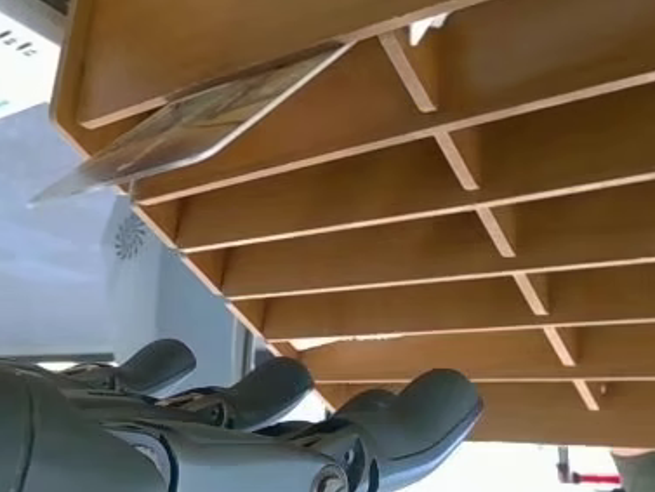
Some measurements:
relative depth the point at [132, 61] wrt the rack at [645, 59] - 5 cm
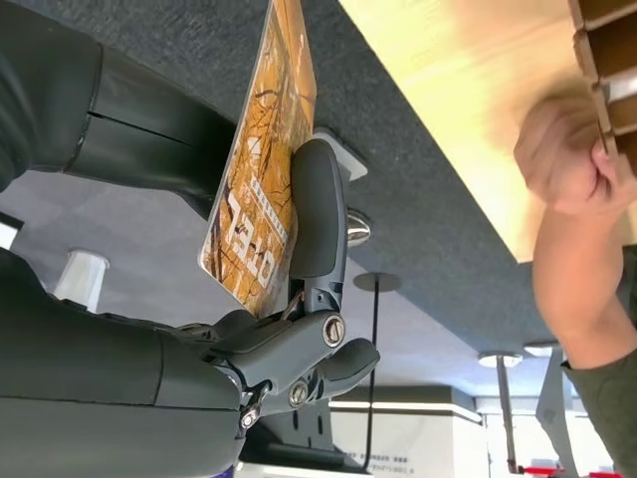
relative depth the point at [546, 415] wrt the point at [75, 273] - 51 cm
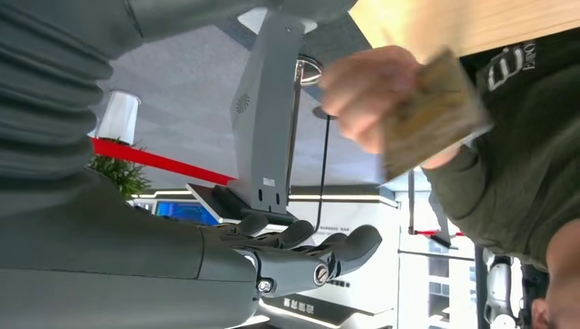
relative depth the point at [265, 136] wrt the point at [451, 44] - 79 cm
